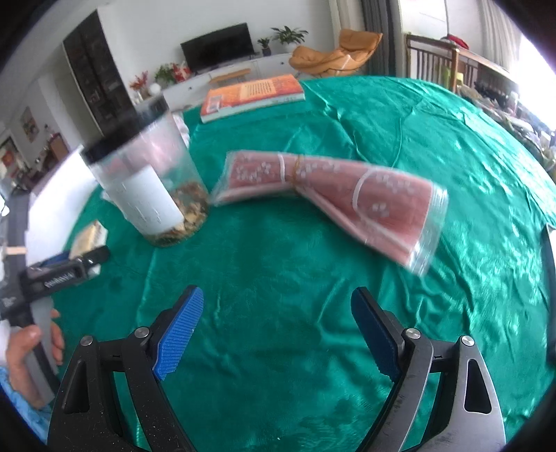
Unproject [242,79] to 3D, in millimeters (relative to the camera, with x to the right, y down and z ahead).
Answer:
(-393, -1845, 2122)

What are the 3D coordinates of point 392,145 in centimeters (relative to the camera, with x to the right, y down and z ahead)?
(14.1, -10.3, 21.7)

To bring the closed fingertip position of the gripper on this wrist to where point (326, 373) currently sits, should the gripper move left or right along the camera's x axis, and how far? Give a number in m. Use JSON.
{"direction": "right", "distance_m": 0.028}

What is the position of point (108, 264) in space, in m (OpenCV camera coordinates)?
(-0.188, 0.038, 0.187)

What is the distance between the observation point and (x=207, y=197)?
20.4cm

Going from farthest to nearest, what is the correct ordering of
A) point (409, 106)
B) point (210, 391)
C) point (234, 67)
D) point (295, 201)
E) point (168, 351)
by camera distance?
point (234, 67) > point (409, 106) > point (295, 201) > point (210, 391) > point (168, 351)

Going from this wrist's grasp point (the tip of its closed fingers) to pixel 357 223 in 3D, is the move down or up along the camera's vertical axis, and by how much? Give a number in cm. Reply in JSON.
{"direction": "up", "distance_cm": 4.2}

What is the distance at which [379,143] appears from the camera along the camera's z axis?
0.222 meters

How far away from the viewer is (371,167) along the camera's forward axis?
14.2 centimetres

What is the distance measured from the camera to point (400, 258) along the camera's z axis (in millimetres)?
122

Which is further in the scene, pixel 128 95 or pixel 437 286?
pixel 128 95

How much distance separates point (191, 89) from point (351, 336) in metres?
2.974

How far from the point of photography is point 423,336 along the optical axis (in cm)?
6.2

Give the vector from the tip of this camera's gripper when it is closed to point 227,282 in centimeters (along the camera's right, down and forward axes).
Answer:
(-3.6, 0.1, 2.2)

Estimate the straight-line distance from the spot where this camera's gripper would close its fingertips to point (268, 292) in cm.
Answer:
1.3

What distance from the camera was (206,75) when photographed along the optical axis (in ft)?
6.716

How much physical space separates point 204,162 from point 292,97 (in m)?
0.220

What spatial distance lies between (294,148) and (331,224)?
0.404ft

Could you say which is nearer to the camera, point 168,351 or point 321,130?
point 168,351

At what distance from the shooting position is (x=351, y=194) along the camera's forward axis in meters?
0.143

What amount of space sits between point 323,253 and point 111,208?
311mm

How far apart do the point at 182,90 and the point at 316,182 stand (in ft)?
9.601

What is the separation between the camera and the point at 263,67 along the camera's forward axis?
2037mm

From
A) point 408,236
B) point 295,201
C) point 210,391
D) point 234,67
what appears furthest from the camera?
point 234,67

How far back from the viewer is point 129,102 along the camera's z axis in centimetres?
213.3

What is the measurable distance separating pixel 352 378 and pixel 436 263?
9.9cm

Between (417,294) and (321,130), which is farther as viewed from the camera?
(321,130)
